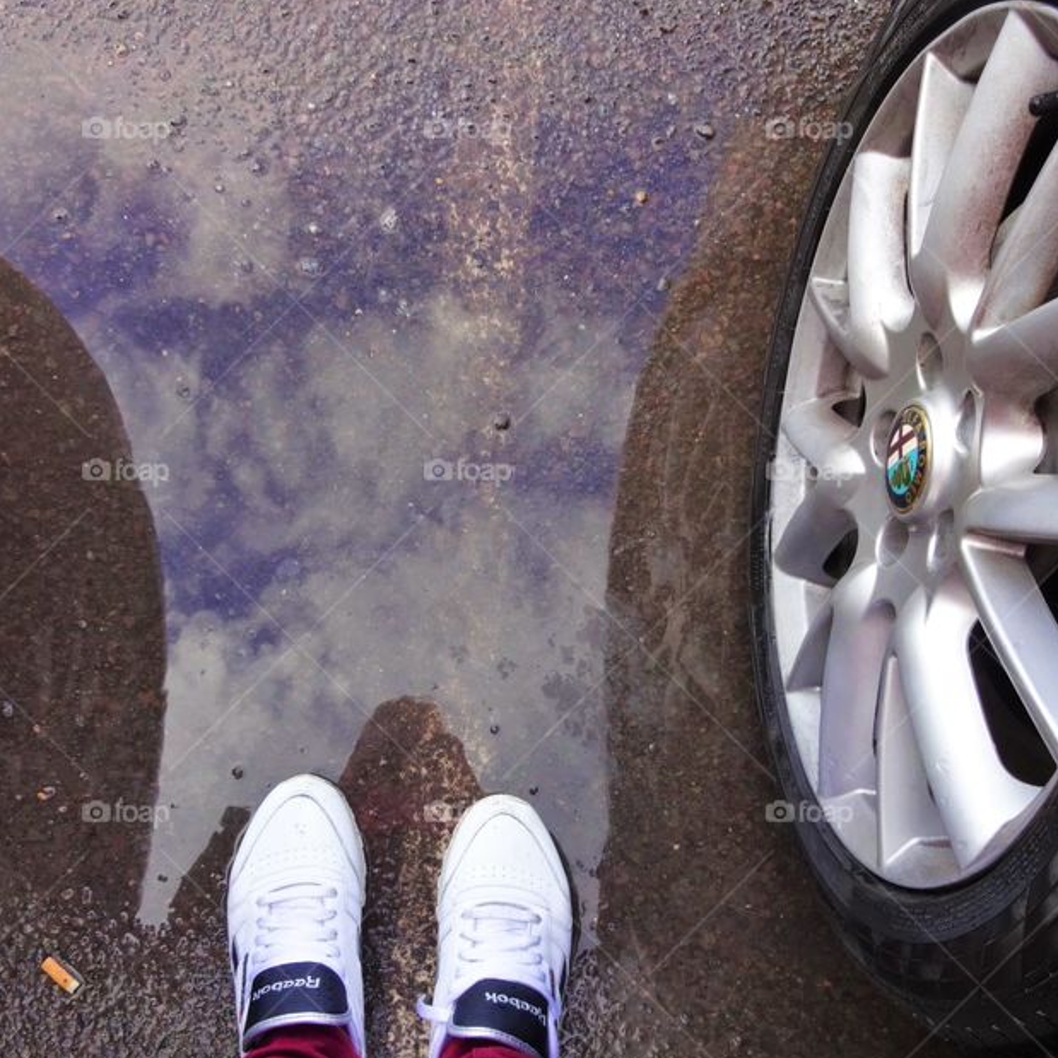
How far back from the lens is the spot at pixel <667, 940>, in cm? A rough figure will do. Roughly 100 cm.
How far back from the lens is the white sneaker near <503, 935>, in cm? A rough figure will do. Roughly 95 cm.
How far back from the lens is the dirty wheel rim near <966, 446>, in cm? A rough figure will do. Roughly 79 cm.
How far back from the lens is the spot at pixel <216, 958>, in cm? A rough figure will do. Roughly 99 cm.
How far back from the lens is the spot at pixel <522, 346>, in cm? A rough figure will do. Roughly 104 cm.
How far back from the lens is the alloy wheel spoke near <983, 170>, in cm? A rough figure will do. Roughly 78 cm.
